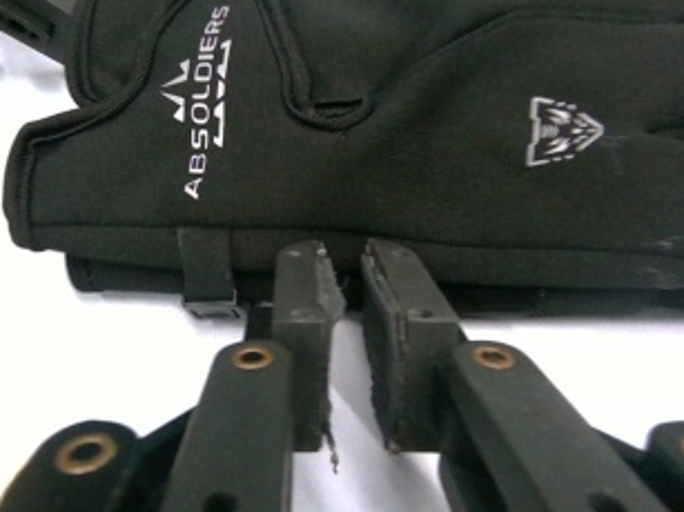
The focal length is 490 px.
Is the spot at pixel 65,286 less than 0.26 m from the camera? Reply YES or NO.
YES
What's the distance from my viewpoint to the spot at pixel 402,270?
roughly 0.091 m
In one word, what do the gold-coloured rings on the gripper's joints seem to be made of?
Metal
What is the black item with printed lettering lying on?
The black item is lying on a white surface.
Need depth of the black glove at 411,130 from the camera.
roughly 0.099 m
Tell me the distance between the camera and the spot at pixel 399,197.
roughly 0.101 m
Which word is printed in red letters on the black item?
The letters are white, not red; they read ABSOLDIERS.
